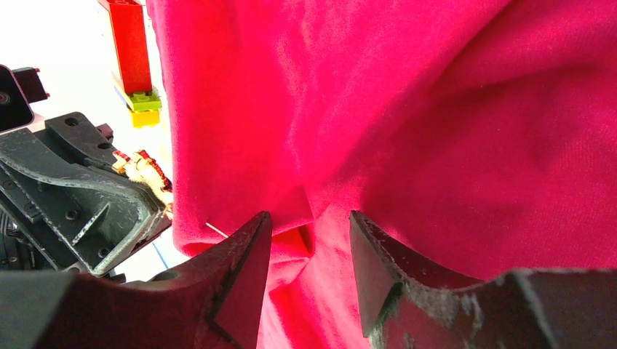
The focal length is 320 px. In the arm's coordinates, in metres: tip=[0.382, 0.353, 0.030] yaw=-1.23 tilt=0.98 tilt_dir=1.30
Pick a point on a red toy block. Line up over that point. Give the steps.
Red toy block: pixel (132, 65)
Going straight down, the gripper lands at: (331, 208)
Gap right in the picture ~ -0.326 m
Gap up in the picture ~ 0.064 m
Picture right, in the arm's axes = (cos(yaw), sin(yaw)) = (cos(-1.23), sin(-1.23)) = (0.334, -0.942)
Picture up, in the arm's axes = (-sin(yaw), cos(yaw)) = (0.942, 0.334)
Move = gap right * picture right + gap up * picture up = -0.326 * (0.334, -0.942) + 0.064 * (0.942, 0.334) = (-0.049, 0.328) m
New position = tip + move = (0.382, 0.353) + (-0.049, 0.328) = (0.333, 0.681) m
Distance to move = sqrt((-0.049)**2 + 0.328**2) = 0.332 m
Lined up to begin with (within 0.02 m)? 0.332 >= 0.02, so no
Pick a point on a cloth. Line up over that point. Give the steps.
Cloth: pixel (414, 112)
Going straight down, the gripper lands at: (331, 208)
Gap right in the picture ~ 0.040 m
Gap up in the picture ~ 0.053 m
Picture right, in the arm's axes = (cos(yaw), sin(yaw)) = (cos(-1.23), sin(-1.23)) = (0.334, -0.942)
Picture up, in the arm's axes = (-sin(yaw), cos(yaw)) = (0.942, 0.334)
Move = gap right * picture right + gap up * picture up = 0.040 * (0.334, -0.942) + 0.053 * (0.942, 0.334) = (0.063, -0.020) m
New position = tip + move = (0.382, 0.353) + (0.063, -0.020) = (0.445, 0.333) m
Distance to move = sqrt(0.063**2 + (-0.020)**2) = 0.066 m
Lined up to begin with (within 0.02 m)? 0.066 >= 0.02, so no
